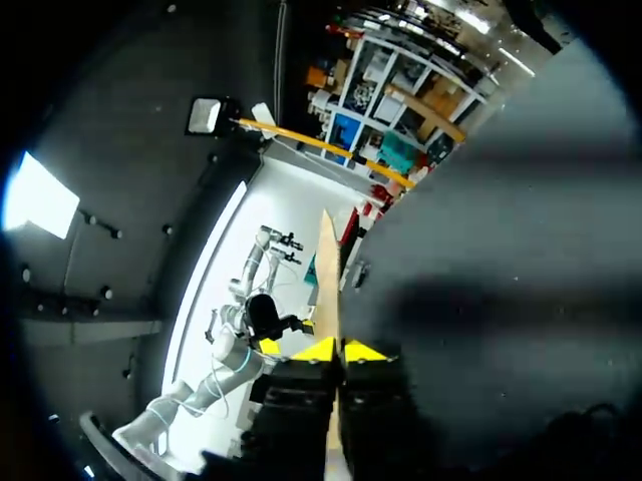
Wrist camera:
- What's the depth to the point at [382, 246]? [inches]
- About 22.2 in from the camera.
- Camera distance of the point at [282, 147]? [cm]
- Looks like 343.6 cm.
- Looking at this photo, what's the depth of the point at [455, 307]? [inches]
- 7.8 in, roughly.
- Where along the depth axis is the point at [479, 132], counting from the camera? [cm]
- Somewhere near 24.4 cm.
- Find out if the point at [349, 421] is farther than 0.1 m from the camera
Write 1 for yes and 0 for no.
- 0
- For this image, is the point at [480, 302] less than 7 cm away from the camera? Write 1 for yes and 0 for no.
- 0
